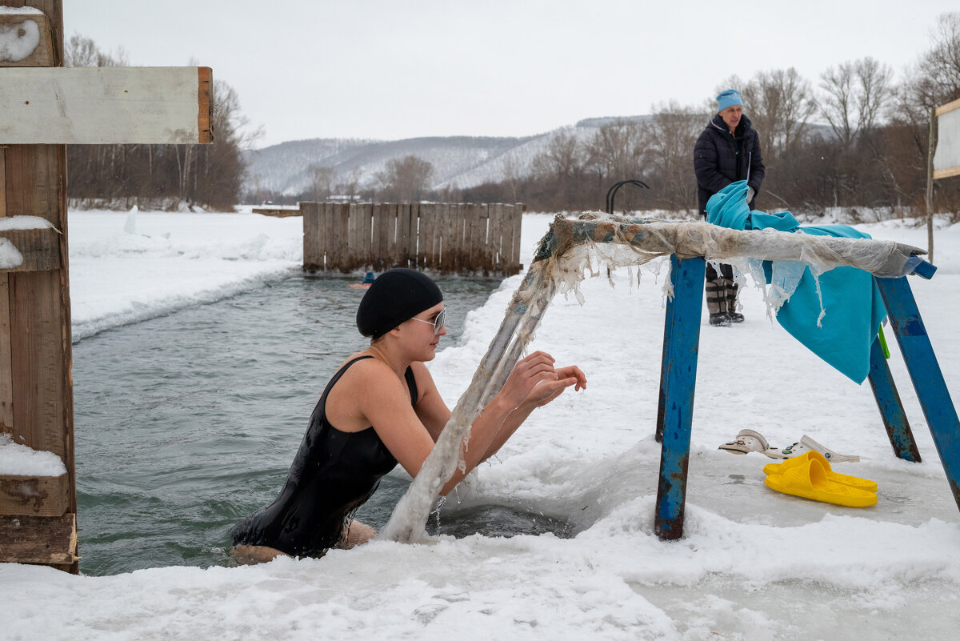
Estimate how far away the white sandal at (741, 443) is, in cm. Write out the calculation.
Opposite edges: (718, 447), (768, 444)
True size: about 24.4 cm
Size in the image = sqrt((768 - 718)^2 + (447 - 444)^2) = 50 px
Focal length: about 740 px
Depth = focal length * true size / size in the image = 740 * 24.4 / 50 = 361.1 cm
